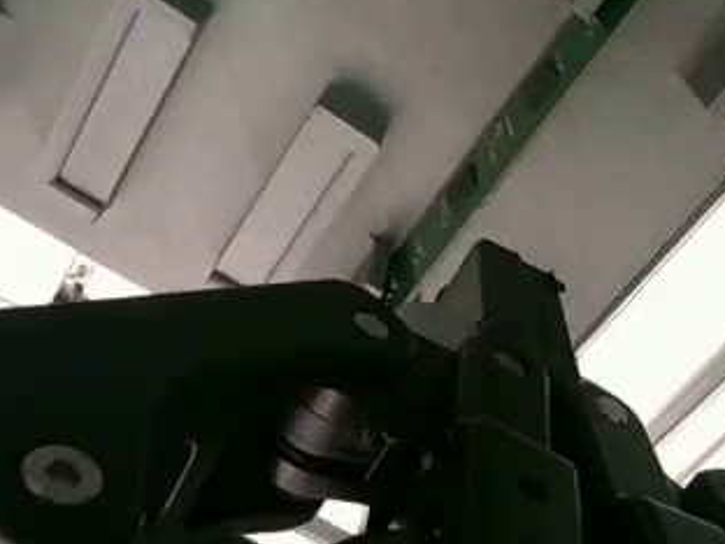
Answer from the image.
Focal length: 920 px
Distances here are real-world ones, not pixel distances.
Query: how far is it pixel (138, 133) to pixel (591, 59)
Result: 4.1in
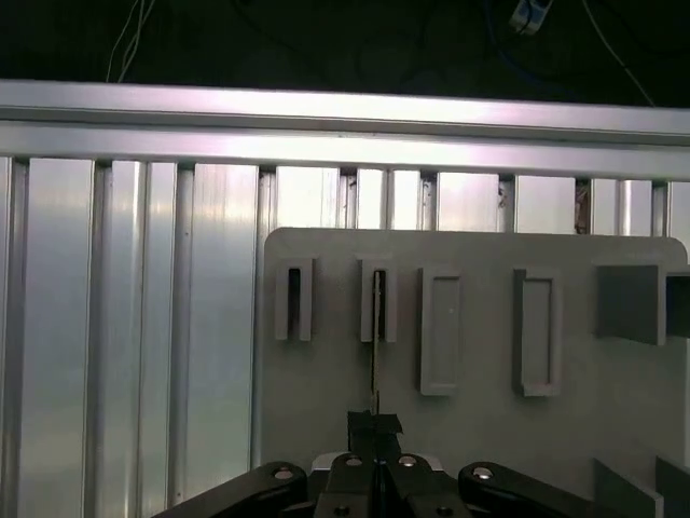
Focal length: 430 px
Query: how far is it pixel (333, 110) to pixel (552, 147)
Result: 4.4in
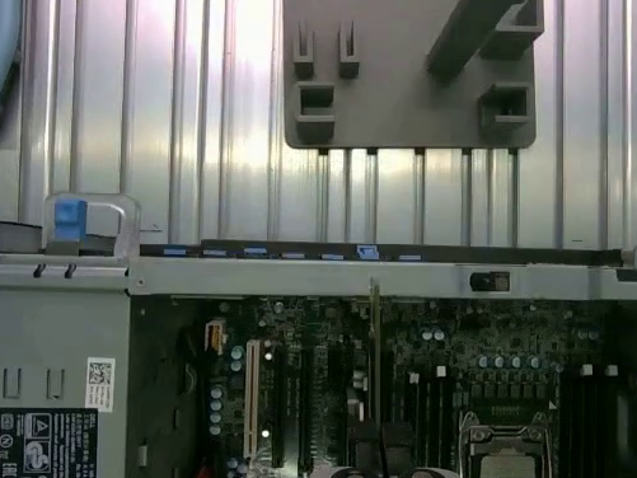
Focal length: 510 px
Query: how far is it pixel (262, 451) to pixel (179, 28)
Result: 13.5in
